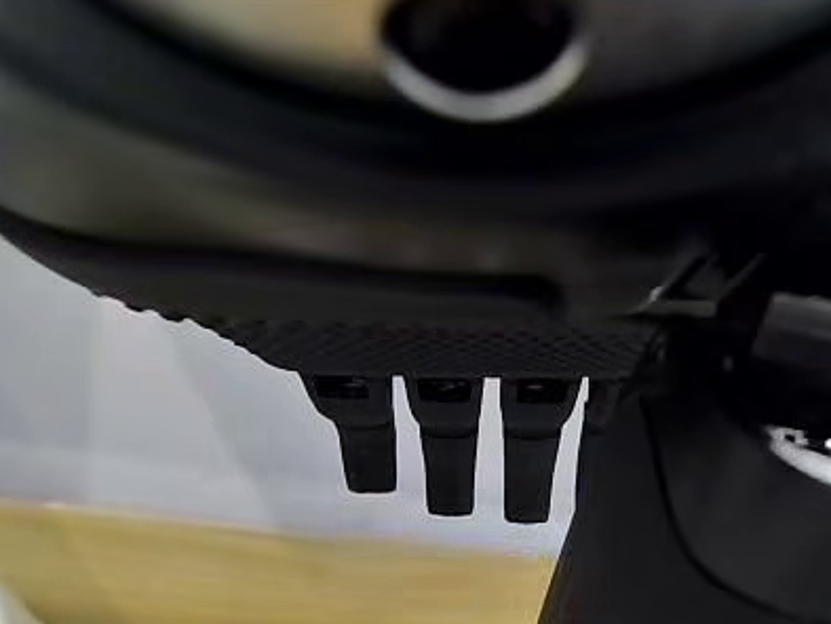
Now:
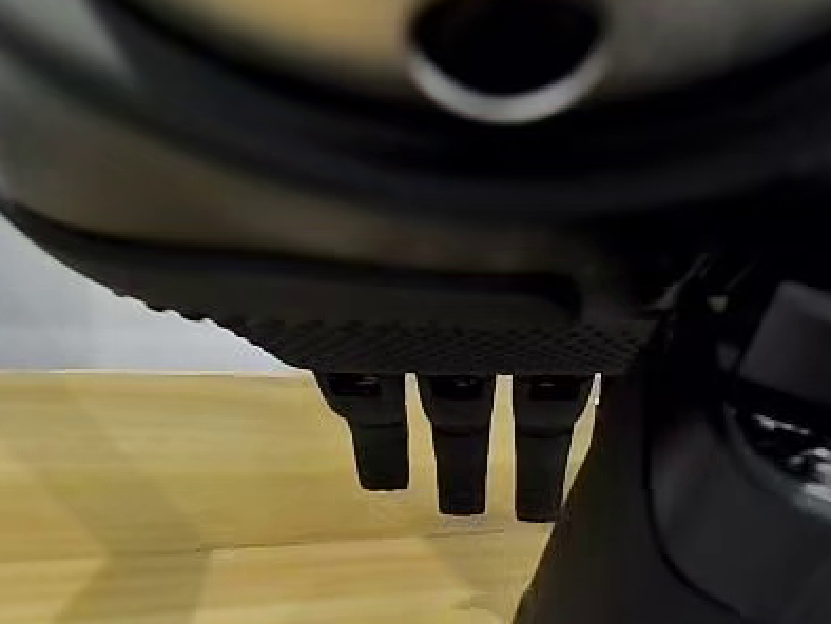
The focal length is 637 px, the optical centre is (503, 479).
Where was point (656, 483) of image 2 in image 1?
on the gripper
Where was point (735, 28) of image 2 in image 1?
on the gripper
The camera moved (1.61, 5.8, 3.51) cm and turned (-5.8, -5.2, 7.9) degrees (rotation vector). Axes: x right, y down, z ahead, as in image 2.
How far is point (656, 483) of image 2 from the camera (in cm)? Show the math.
Match in image 1: it moves with the camera, so can't triangulate
Depth by eye ≈ 6.1 cm
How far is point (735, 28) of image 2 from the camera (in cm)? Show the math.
Match in image 1: it moves with the camera, so can't triangulate
Depth by eye ≈ 4.2 cm
